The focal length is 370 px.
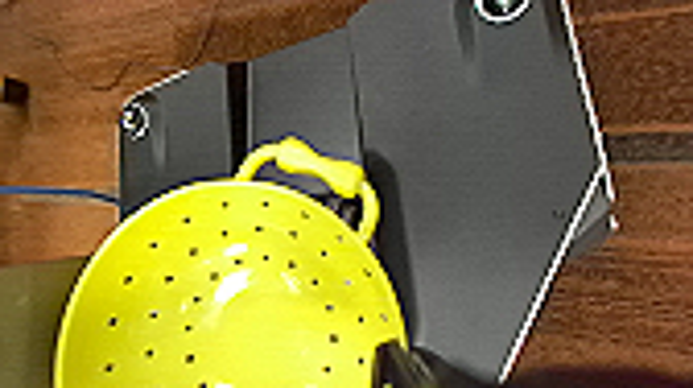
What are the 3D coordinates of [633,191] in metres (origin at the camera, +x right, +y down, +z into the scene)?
(0.405, -0.003, 0.524)

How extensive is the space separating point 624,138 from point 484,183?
309 mm

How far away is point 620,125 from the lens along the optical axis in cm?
52.1

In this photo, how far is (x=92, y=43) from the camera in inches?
39.70

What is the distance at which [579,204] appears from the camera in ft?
1.090

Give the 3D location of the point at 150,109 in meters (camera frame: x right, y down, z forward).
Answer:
(-0.311, -0.135, 0.594)

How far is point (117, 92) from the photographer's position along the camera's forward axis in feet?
3.079

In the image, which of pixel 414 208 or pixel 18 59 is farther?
pixel 18 59

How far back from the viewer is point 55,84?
3.262ft

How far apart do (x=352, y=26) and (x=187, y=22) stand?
0.596 m

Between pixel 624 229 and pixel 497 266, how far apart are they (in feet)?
0.931

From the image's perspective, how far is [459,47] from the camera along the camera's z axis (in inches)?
15.59

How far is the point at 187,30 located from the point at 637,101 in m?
0.889

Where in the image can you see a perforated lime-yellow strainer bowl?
(233, 295)

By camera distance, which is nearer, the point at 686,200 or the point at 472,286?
the point at 472,286

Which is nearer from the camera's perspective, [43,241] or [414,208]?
[414,208]

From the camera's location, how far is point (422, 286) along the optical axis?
0.374 metres

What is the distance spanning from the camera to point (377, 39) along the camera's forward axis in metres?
0.435
